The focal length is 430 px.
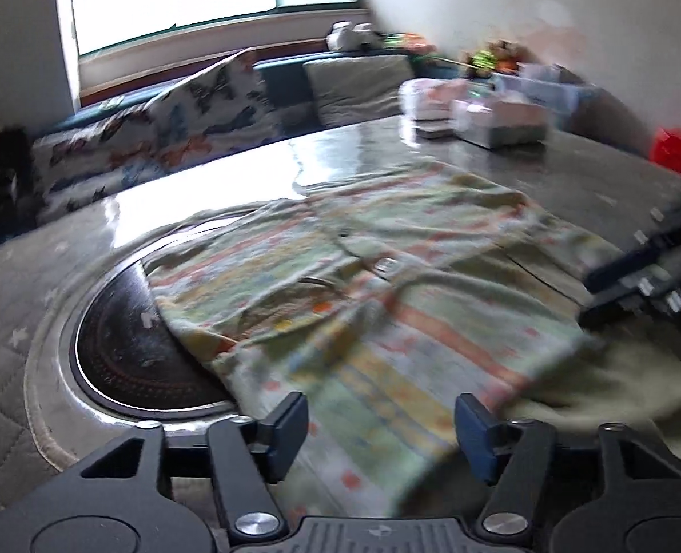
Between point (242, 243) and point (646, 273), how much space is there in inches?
12.51

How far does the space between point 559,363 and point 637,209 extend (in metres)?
0.301

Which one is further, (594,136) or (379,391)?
(594,136)

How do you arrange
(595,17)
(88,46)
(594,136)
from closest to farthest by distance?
(595,17) < (594,136) < (88,46)

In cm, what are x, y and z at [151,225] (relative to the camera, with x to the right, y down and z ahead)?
(-20.9, -5.8, 43.6)

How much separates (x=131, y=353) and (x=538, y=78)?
1.935 metres

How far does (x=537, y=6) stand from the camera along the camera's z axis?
5.393ft

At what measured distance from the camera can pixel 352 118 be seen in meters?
2.010

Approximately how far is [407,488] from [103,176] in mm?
1807

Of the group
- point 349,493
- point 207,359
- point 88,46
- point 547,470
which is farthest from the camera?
point 88,46

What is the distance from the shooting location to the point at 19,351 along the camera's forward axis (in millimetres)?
270

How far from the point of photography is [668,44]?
3.806 feet

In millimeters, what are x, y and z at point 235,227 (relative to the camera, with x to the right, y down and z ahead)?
(-102, -48, 400)

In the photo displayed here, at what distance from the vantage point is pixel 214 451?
0.084m

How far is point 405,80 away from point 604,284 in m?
2.207

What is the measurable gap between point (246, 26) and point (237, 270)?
2710 millimetres

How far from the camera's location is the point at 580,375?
0.596 feet

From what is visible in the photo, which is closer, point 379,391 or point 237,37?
point 379,391

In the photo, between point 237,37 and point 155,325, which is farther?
point 237,37

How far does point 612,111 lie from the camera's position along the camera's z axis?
1548 mm

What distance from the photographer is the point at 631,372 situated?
0.576 feet

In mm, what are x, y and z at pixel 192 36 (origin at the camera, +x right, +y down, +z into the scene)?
(-970, -1518, 2279)

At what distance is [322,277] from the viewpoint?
301 millimetres
